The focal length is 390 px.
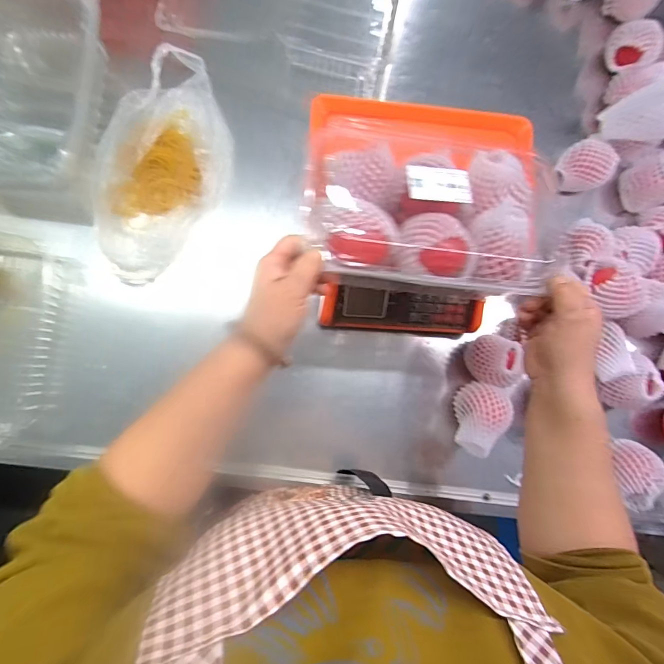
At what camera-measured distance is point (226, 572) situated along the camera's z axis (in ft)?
0.746

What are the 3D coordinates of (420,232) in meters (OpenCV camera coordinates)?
(0.085, -0.096, 0.378)

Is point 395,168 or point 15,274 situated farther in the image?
point 15,274

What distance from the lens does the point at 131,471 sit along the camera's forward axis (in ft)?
1.039

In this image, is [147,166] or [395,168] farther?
[147,166]

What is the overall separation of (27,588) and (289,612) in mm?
160

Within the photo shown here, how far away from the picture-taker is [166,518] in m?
0.332

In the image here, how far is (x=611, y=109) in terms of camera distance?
1.910 feet

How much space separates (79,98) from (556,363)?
62.7 cm

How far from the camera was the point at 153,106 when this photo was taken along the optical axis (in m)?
0.557

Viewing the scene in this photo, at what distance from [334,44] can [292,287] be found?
0.500 metres

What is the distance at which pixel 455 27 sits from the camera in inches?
24.93

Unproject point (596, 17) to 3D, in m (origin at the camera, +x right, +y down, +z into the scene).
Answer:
(0.451, -0.535, 0.667)

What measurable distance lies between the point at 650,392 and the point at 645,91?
16.45 inches

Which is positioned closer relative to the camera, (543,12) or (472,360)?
(472,360)

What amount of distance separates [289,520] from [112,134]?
0.548 m

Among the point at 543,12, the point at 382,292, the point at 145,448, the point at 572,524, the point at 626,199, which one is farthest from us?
the point at 543,12

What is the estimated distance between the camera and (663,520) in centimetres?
66.2

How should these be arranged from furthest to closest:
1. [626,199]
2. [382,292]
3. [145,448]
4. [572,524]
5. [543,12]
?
[543,12] → [626,199] → [382,292] → [572,524] → [145,448]

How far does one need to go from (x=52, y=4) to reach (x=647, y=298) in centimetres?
94.7

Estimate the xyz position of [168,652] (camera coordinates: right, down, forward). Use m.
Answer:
(-0.078, 0.152, 0.186)

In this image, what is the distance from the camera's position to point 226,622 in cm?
19.7

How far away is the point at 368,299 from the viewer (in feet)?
1.770
